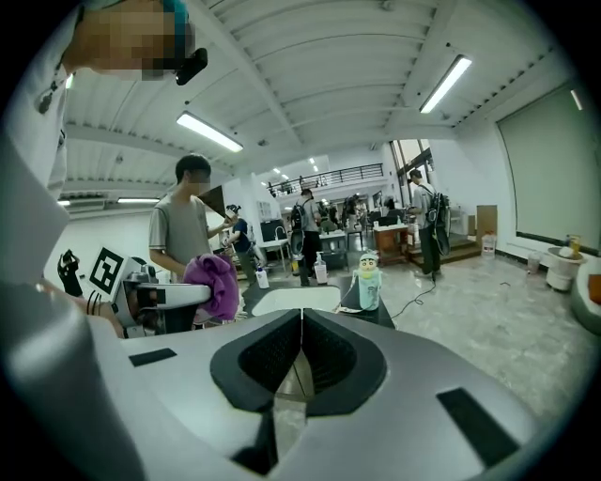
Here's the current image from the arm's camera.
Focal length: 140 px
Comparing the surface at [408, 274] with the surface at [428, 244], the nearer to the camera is the surface at [428, 244].
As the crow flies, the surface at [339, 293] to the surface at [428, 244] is 2.0 m.
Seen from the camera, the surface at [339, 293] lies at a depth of 0.7 m.
